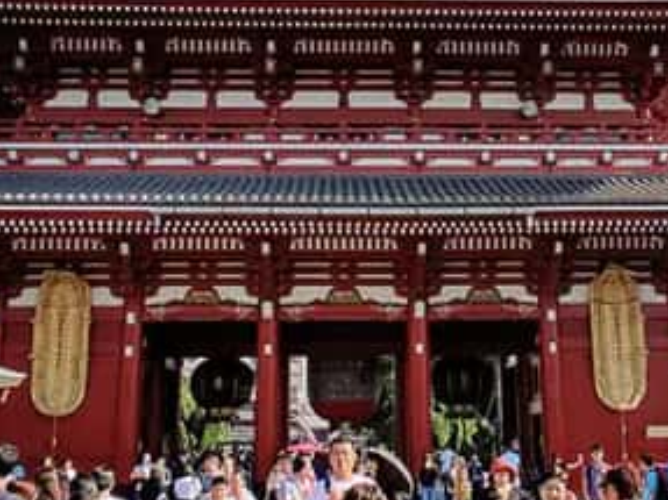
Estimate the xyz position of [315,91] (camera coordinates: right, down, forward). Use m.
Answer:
(-0.37, -3.32, 18.87)

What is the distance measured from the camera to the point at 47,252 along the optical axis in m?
17.6

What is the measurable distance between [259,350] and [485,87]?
7.10 m

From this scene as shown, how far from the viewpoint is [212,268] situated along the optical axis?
59.3 feet

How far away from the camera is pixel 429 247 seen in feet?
56.0

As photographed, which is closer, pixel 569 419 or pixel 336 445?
pixel 336 445

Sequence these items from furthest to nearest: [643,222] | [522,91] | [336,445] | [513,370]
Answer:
[513,370] → [522,91] → [643,222] → [336,445]

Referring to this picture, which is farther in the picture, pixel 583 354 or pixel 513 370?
pixel 513 370

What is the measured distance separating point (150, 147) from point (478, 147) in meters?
6.52

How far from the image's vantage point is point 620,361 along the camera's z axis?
56.5 feet

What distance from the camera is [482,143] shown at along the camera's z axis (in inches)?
717

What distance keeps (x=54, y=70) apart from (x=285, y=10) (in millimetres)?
5050

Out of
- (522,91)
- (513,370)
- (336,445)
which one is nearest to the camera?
(336,445)

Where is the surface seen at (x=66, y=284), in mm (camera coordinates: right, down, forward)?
(-4954, 603, 17677)

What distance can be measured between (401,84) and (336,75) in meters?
1.38

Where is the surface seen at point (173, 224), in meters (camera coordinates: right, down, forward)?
(-2.67, -0.46, 15.63)

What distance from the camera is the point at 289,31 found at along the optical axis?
18.0 m

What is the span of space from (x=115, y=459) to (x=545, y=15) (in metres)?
11.5

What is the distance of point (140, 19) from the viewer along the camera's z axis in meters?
17.3

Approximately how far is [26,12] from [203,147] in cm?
409

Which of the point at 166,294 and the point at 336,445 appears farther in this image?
the point at 166,294

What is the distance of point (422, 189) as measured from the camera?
16.6 meters

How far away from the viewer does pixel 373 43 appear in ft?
60.2
